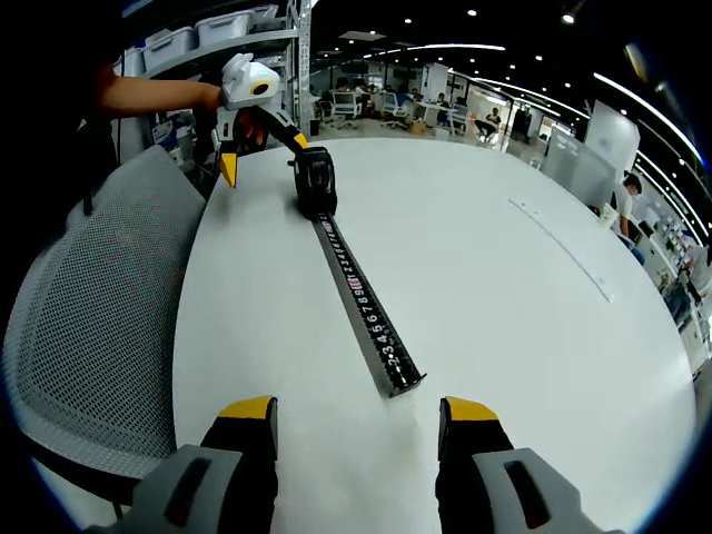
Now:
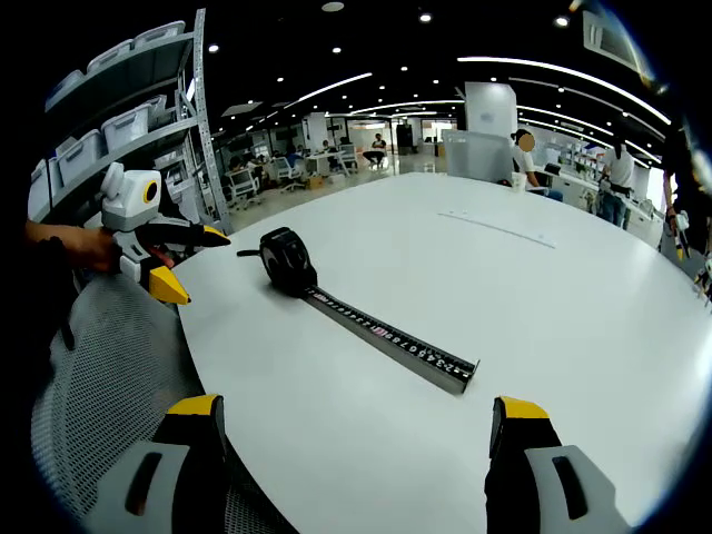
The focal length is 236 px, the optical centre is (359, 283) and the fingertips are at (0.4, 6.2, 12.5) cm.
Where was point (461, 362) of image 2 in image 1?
[409, 363]
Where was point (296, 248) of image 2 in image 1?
[320, 169]
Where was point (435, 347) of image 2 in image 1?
[394, 330]
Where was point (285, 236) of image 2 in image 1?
[316, 155]
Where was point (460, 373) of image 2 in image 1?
[399, 374]
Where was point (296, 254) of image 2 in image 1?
[318, 175]
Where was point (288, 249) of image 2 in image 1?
[312, 168]
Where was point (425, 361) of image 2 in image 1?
[373, 338]
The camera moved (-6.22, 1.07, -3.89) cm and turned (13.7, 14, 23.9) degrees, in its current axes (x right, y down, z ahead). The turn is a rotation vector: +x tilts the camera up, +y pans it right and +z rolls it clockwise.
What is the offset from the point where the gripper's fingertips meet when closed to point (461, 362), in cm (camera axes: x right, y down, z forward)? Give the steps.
Same point in image 1: (409, 363)
Lens distortion: too large to triangulate
Estimated depth ≈ 18.3 cm
Right of the camera ≈ 8.8 cm
Down from the camera ≈ 6.9 cm
From the fingertips = (right, down, depth) - fingertips = (8.8, 6.9, 18.3) - (0.4, 6.2, 12.5) = (8.4, 0.7, 5.8) cm
Between the fingers? no
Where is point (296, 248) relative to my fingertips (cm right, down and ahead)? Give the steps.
Same point in image 1: (320, 169)
Lens distortion: too large to triangulate
Estimated depth ≈ 29.9 cm
Right of the camera ≈ -8.2 cm
Down from the camera ≈ -4.6 cm
From the fingertips = (right, down, depth) - fingertips = (-8.2, -4.6, 29.9) - (0.4, 6.2, 12.5) = (-8.6, -10.8, 17.4) cm
Between the fingers? no
